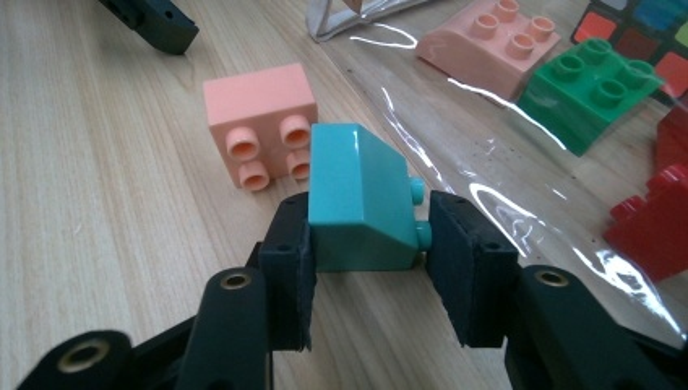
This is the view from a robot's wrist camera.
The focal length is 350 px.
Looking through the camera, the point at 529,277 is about 6.6 centimeters away.
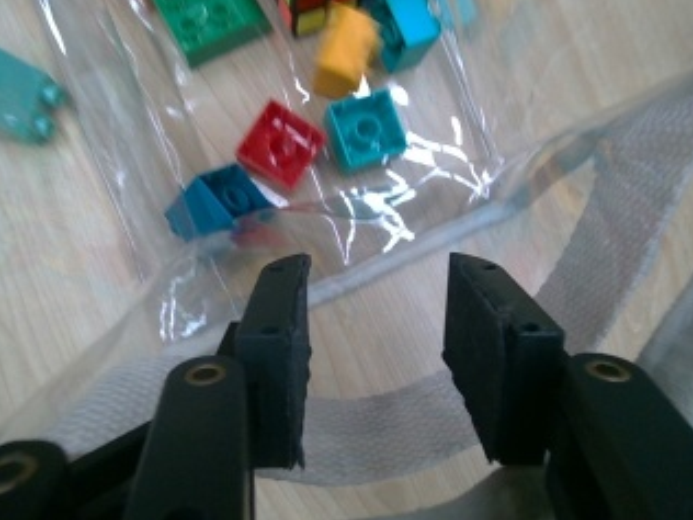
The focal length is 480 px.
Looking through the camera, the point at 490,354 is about 7.8 centimeters away.
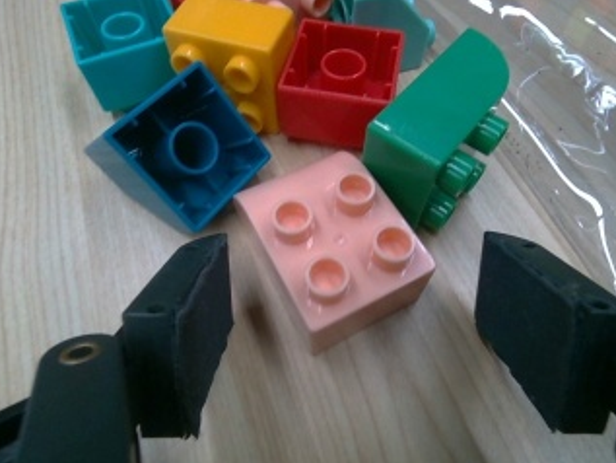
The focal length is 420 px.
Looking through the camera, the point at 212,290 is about 7.9 centimeters away.
